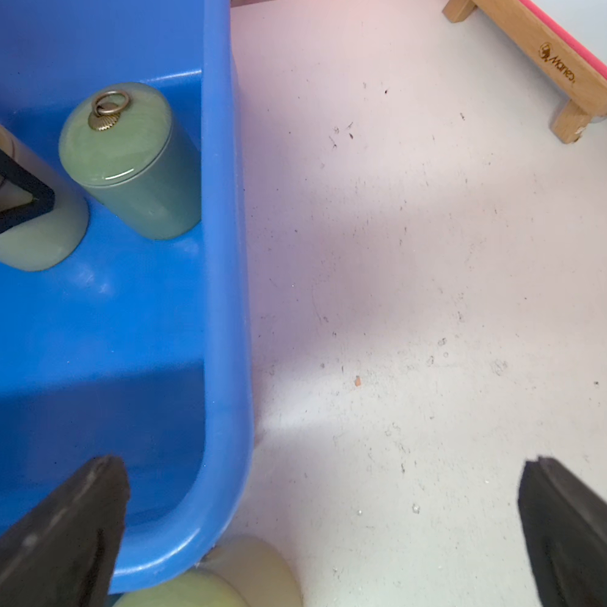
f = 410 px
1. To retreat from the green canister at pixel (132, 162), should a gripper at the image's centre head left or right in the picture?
Right
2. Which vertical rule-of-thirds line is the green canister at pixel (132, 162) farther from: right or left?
Right
